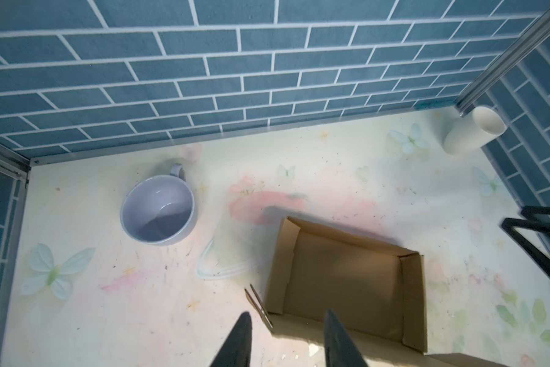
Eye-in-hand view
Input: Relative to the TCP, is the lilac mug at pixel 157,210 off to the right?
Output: no
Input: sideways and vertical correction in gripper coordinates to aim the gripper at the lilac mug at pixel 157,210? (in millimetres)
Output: left: 268, down: 129
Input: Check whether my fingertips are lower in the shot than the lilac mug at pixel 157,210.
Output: yes
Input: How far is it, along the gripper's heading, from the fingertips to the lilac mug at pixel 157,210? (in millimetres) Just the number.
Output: 308
